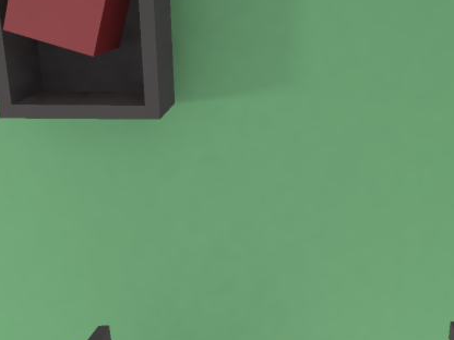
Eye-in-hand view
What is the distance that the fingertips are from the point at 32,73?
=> About 7.6 inches.
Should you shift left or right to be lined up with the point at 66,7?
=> Left.
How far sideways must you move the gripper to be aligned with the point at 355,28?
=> Right 1.6 inches.
